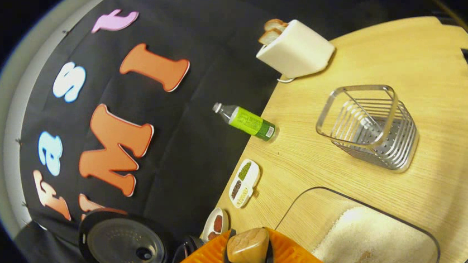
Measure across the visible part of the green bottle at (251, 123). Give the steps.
Physical size ≈ 20.0 cm
Opposite edges: (213, 105), (274, 135)
Size in pixels = √((274 − 213)² + (135 − 105)²) = 68 px
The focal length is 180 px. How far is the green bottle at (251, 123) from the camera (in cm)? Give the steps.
Distance from the camera = focal length × physical size ÷ size in pixels = 180 × 20.0 ÷ 68 = 52.9 cm
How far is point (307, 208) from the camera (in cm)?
29.8
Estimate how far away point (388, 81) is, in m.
0.212
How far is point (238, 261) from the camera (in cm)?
9.0
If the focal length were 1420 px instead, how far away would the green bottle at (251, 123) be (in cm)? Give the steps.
Distance from the camera = focal length × physical size ÷ size in pixels = 1420 × 20.0 ÷ 68 = 417.6 cm
